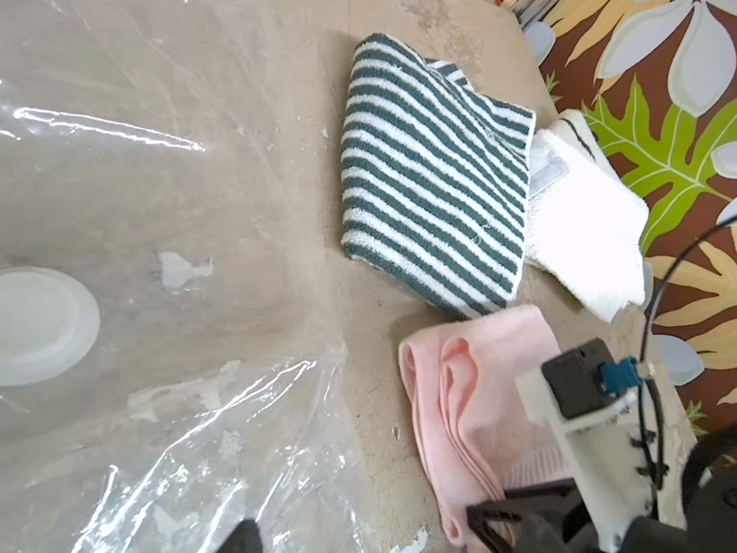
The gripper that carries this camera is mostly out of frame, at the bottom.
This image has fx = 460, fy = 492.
Input: Check: the striped towel at pixel x=426, y=169 lies to the left of the end effector?
(A) Yes
(B) No
Output: (B)
Input: Check: the bag at pixel x=33, y=98 lies to the left of the end effector?
(A) No
(B) Yes
Output: (B)
Input: What is the forward (approach-axis) distance from the jaw tips to the striped towel at pixel x=426, y=169?
(A) 0.146 meters
(B) 0.321 meters
(C) 0.706 meters
Output: (B)
Input: By how much should the gripper move forward to bring its tips level with the bag at pixel x=33, y=98?
(A) 0.205 meters
(B) 0.311 meters
Output: (A)
